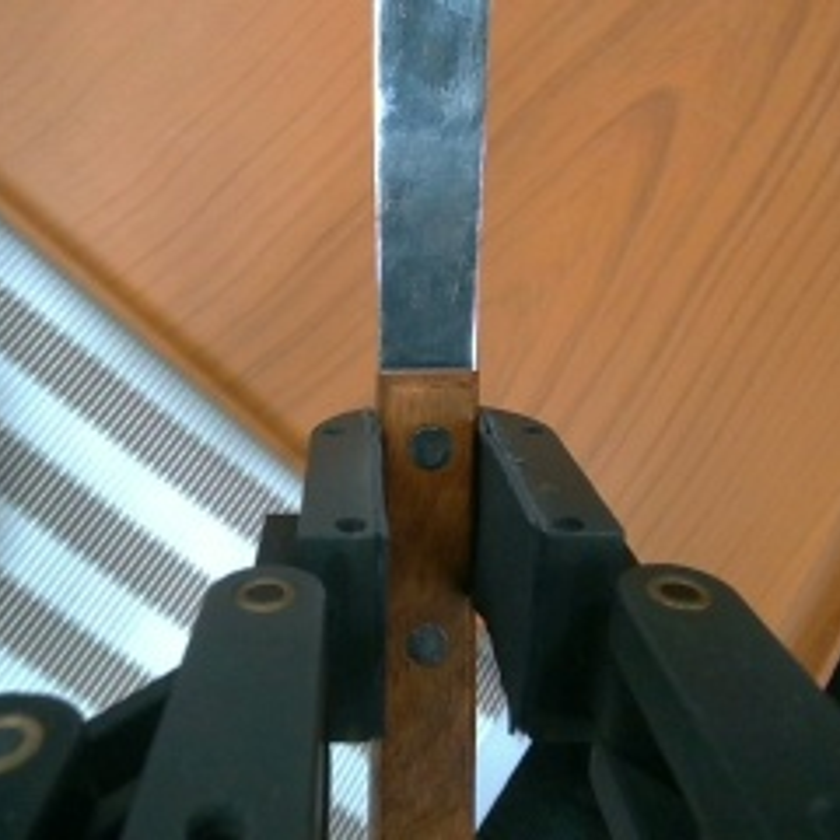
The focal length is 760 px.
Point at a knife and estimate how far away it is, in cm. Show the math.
Position in the image: (418, 348)
Edges: (383, 420), (474, 420)
Apparent size = 474 - 383 = 91 px
Real size ≈ 1.1 cm
Depth = focal length · real size / apparent size = 760 · 1.1 / 91 = 9.2 cm
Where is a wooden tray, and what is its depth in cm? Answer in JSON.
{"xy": [789, 173], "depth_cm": 22.6}
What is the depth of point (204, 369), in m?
0.17
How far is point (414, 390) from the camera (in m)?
0.09
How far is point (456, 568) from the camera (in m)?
0.09
